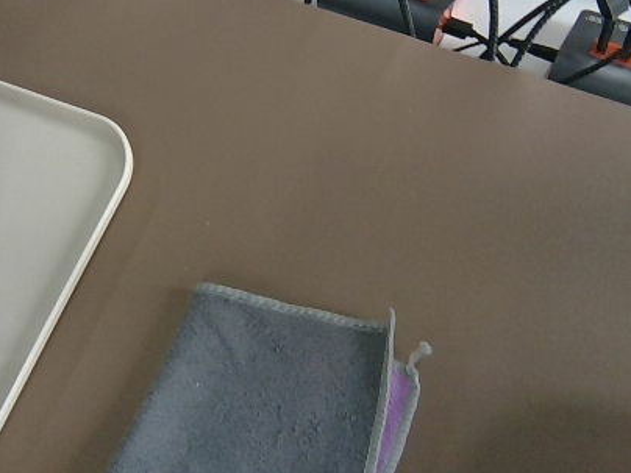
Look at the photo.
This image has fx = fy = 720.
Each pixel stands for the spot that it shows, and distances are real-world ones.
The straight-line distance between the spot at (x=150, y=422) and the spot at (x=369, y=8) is 29 centimeters.
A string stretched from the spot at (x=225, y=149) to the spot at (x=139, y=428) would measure 15 centimeters.
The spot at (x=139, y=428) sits 36 centimeters from the camera.
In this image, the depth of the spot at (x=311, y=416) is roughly 35 centimeters.
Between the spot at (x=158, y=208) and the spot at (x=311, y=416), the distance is 14 centimeters.
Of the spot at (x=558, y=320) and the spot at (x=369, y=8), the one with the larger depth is the spot at (x=369, y=8).
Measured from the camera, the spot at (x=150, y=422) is 36 centimeters away.
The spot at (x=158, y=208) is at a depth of 40 centimeters.
